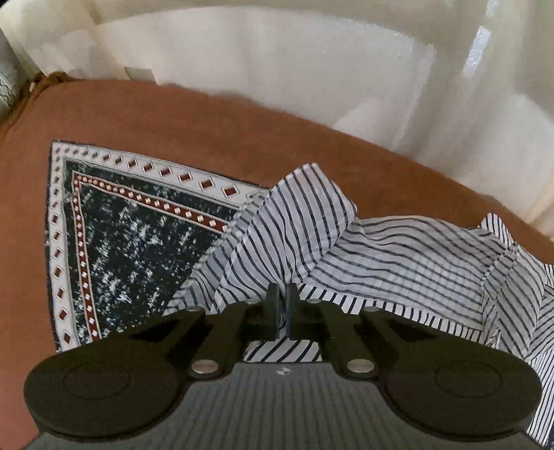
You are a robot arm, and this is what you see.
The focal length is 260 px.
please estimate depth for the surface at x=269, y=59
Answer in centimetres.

The depth of the surface at x=269, y=59 is 21.5 centimetres.

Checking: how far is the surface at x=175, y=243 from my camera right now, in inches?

The camera sees the surface at x=175, y=243 at a depth of 7.1 inches.

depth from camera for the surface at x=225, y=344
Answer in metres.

From the viewpoint of this photo, the surface at x=225, y=344 is 0.066 metres away.

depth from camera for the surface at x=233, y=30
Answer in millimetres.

The z-distance from the camera to the surface at x=233, y=30 is 197 millimetres.

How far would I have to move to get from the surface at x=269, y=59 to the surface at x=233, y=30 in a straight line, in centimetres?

The actual distance between the surface at x=269, y=59 and the surface at x=233, y=30 is close to 4.7 centimetres.

